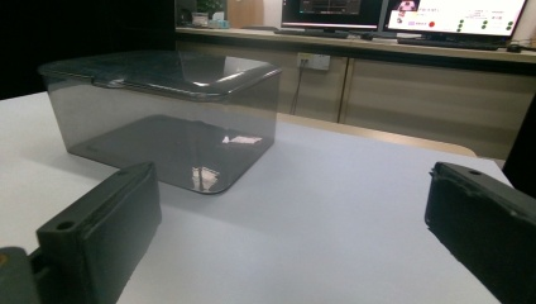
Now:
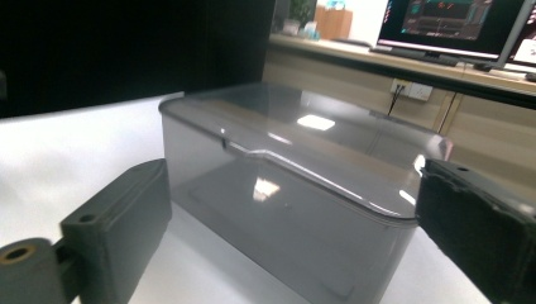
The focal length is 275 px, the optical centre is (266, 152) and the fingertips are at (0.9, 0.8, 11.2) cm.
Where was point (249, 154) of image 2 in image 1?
[111, 85]
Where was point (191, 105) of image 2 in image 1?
[66, 64]
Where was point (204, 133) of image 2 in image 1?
[76, 78]
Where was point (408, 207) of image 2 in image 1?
[221, 88]
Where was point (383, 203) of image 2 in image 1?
[201, 90]
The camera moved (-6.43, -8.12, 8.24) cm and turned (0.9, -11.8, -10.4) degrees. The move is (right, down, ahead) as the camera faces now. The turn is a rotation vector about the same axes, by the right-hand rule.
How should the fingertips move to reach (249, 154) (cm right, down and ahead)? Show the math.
Match in image 1: (111, 85)
Lens distortion: small
Corrected for the turn = (111, 85) rotated by (-0.9, 11.8, 10.4) degrees = (191, 75)
Shift in y = 75 - 154 = -79 px
Pixels from centre = 75 - 152 = -77 px
Depth = (focal length * move down - pixels from centre * move ahead) / shift = (275 * (-8.12) - (-77) * 8.24) / (-79) = (-2233 - (-634.48)) / (-79) = -1598.52 / (-79) = 20.2 cm
Right of the camera = (x - centre x) * depth / focal length = (249 - 266) * 20.2 / 275 = -1.2 cm
Down from the camera = (y - centre y) * depth / focal length = (154 - 152) * 20.2 / 275 = 0.1 cm
Offset = (right, down, depth) - fingertips = (-1.2, 0.1, 20.2) - (0.9, 0.8, 11.2) = (-2.1, -0.7, 9.0) cm
Between the fingers? no
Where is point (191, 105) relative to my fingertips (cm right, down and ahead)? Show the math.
Match in image 1: (66, 64)
Lens distortion: small
Corrected for the turn = (66, 64) rotated by (-0.9, 11.8, 10.4) degrees = (159, 52)
Shift in y = 52 - 105 = -53 px
Pixels from centre = 52 - 152 = -100 px
Depth = (focal length * move down - pixels from centre * move ahead) / shift = (275 * (-8.12) - (-100) * 8.24) / (-53) = (-2233 - (-824)) / (-53) = -1409 / (-53) = 26.6 cm
Right of the camera = (x - centre x) * depth / focal length = (191 - 266) * 26.6 / 275 = -7.3 cm
Down from the camera = (y - centre y) * depth / focal length = (105 - 152) * 26.6 / 275 = -4.5 cm
Offset = (right, down, depth) - fingertips = (-7.3, -4.5, 26.6) - (0.9, 0.8, 11.2) = (-8.2, -5.3, 15.4) cm
Between the fingers? no
